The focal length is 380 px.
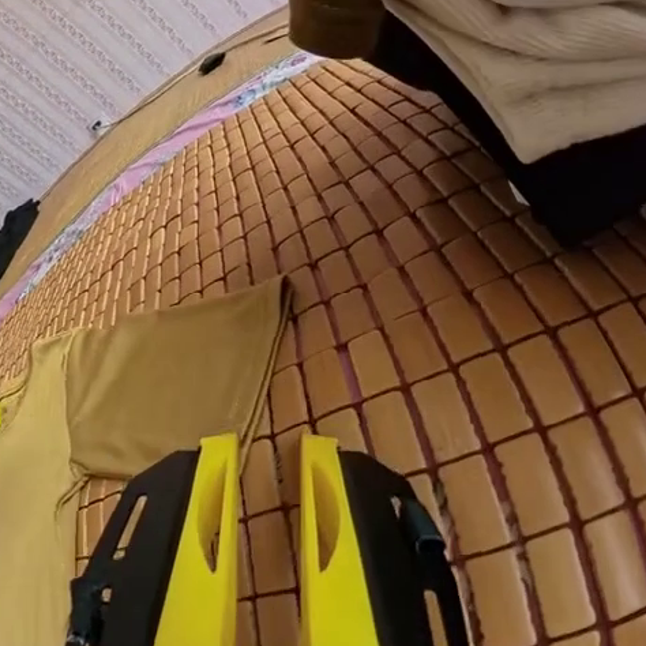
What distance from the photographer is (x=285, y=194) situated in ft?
1.145

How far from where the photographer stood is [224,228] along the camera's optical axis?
14.35 inches

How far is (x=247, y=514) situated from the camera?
182 millimetres

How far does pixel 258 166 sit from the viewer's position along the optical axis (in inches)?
16.17

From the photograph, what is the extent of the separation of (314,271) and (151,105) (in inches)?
49.04

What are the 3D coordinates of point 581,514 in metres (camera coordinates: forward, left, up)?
(0.123, -0.107, -0.067)

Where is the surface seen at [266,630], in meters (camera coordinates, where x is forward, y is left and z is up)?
(0.140, 0.023, -0.144)

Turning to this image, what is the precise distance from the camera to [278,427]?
208mm

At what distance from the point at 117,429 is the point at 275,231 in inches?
8.17

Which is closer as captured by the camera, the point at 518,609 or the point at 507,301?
the point at 518,609

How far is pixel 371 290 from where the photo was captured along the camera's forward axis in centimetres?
23.6

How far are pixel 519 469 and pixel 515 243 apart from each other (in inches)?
5.06

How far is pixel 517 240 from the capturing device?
0.213 metres

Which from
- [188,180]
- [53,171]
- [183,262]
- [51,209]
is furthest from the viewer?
[53,171]

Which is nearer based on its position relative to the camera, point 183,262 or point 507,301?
point 507,301

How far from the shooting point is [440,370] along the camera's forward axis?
0.187 m

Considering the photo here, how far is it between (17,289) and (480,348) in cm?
107.6

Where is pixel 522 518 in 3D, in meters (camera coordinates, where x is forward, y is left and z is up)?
(0.132, -0.085, -0.072)

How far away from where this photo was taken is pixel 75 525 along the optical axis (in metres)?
0.235

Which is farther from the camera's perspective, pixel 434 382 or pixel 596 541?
pixel 434 382

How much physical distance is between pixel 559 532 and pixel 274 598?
0.438 ft

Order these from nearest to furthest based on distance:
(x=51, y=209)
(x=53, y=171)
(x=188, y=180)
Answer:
1. (x=188, y=180)
2. (x=51, y=209)
3. (x=53, y=171)

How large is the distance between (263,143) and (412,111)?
0.179 meters
